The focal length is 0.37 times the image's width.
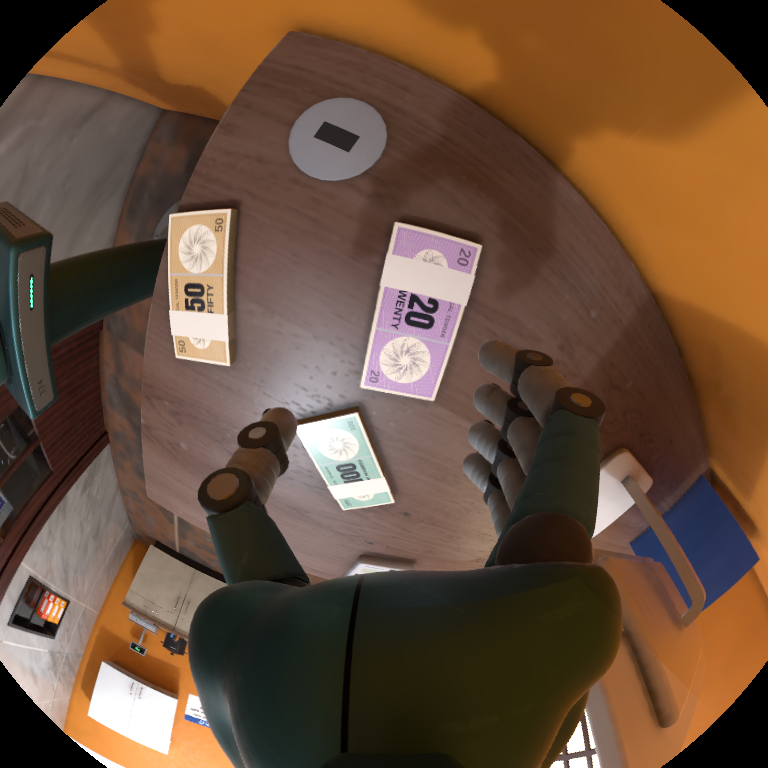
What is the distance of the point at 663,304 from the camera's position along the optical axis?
19.9cm

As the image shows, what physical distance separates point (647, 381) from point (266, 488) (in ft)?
1.37

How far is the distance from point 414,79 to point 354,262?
0.552 feet

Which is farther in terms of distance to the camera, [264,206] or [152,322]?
[152,322]

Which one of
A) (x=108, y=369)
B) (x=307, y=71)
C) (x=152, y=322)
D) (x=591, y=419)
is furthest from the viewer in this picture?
(x=108, y=369)

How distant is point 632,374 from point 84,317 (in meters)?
0.93

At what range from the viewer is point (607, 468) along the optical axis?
1.020 feet

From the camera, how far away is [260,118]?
142 mm

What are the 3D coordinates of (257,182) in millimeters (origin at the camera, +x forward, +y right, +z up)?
(171, -100, 160)

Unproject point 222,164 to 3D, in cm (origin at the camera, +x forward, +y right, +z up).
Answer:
(15.9, -13.4, 18.2)

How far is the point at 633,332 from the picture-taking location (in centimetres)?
22.6

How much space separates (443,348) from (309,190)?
0.17m

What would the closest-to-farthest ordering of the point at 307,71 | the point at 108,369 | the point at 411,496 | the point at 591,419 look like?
the point at 591,419 → the point at 307,71 → the point at 411,496 → the point at 108,369

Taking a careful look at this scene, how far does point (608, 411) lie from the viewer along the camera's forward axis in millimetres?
276

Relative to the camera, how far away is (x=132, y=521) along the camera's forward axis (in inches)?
74.67

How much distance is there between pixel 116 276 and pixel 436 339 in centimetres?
69.5

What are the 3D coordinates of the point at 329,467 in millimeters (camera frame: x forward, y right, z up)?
(295, -59, -90)

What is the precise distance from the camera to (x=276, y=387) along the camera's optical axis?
0.857ft

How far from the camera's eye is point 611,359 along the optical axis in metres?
0.24

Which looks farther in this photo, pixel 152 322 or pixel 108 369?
pixel 108 369

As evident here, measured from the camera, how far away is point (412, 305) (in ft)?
0.69

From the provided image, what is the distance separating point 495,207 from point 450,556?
0.50m

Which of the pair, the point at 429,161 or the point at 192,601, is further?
the point at 192,601
